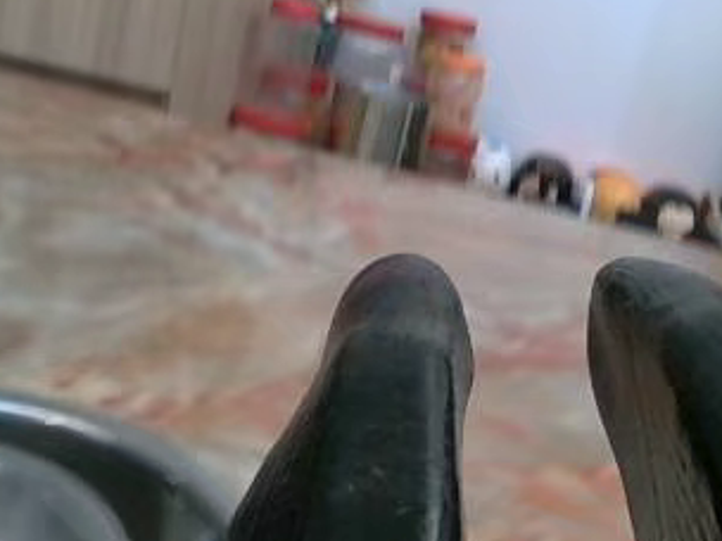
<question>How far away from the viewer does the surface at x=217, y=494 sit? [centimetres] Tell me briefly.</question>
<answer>24.7 cm or so.</answer>
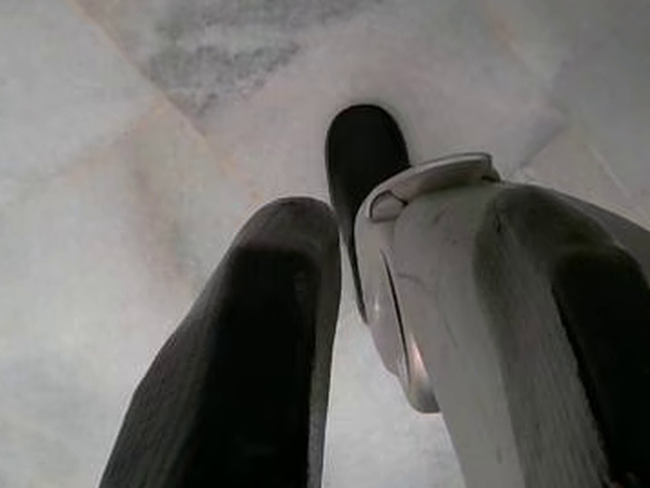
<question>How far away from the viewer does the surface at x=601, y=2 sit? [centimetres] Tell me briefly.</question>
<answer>61.0 cm or so.</answer>
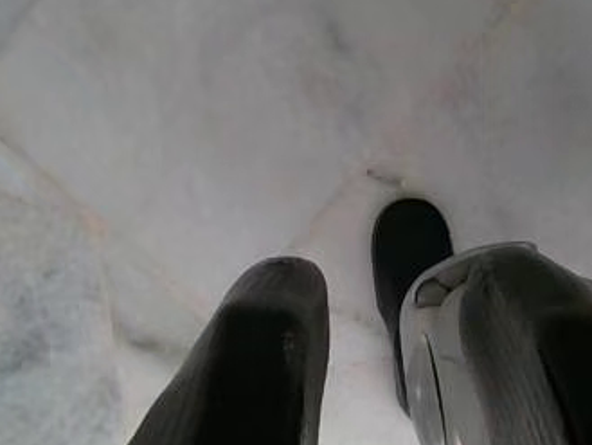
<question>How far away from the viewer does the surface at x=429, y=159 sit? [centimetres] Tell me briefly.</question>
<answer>64.3 cm or so.</answer>
